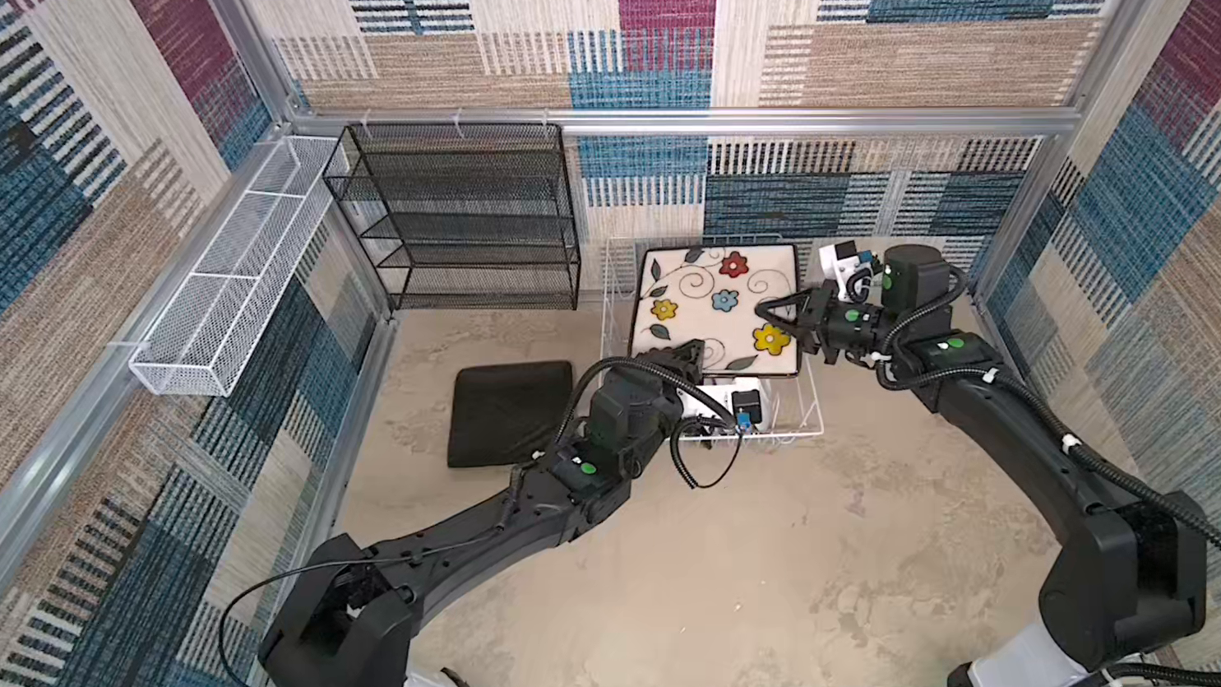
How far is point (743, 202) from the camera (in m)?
1.11
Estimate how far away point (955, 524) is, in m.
0.93
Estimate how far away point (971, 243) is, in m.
1.19
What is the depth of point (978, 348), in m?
0.62
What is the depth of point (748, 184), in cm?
109.0
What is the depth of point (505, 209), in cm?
111.3
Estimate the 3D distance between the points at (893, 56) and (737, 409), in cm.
60.3
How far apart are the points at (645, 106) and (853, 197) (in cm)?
40.9
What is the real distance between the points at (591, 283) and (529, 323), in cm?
14.9
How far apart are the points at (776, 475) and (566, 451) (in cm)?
47.0
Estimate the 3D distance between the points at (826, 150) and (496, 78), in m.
0.54
